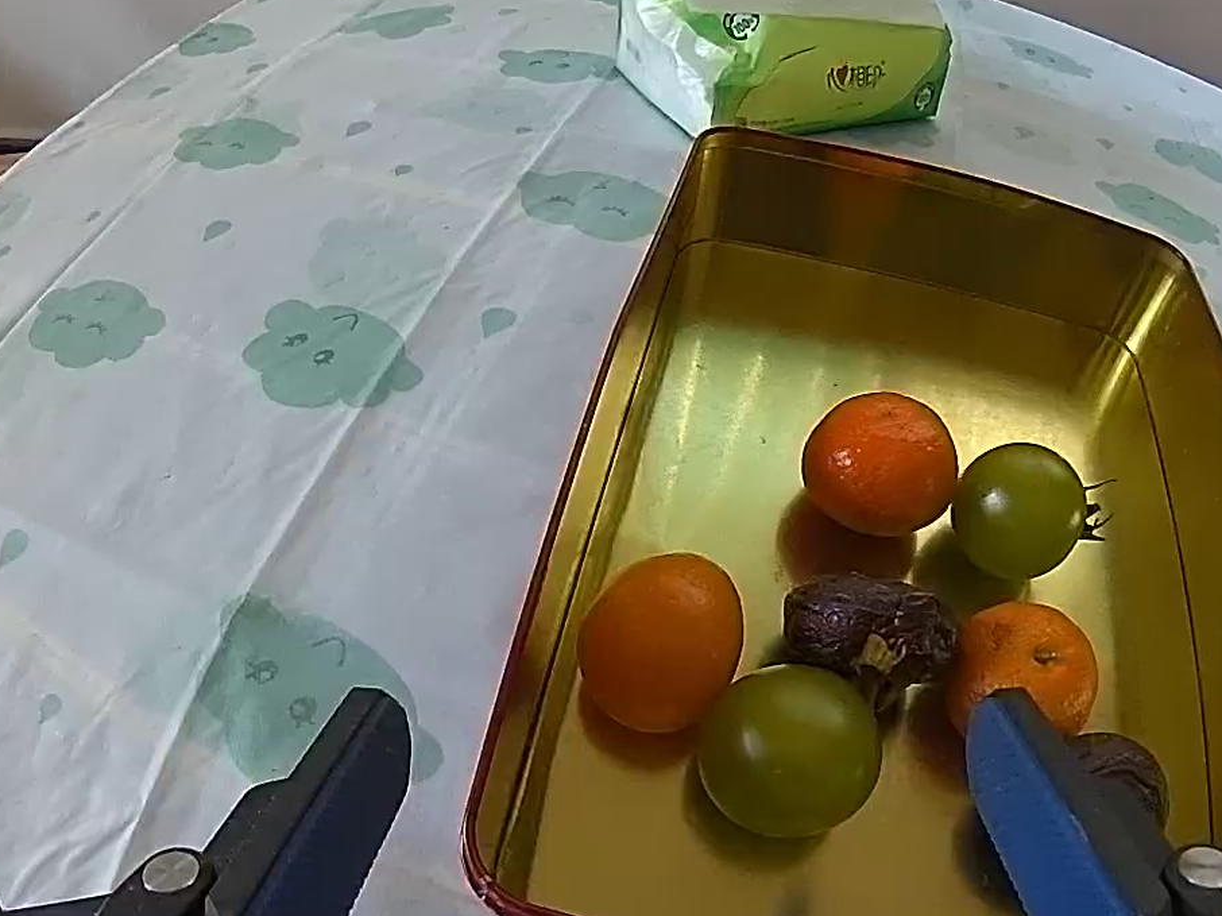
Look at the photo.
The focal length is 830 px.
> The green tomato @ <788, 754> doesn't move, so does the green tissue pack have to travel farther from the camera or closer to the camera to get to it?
closer
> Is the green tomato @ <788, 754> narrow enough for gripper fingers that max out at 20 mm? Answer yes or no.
no
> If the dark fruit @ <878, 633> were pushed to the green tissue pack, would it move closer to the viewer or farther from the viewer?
farther
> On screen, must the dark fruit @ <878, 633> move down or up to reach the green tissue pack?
up
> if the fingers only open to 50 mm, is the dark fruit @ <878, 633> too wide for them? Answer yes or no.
no
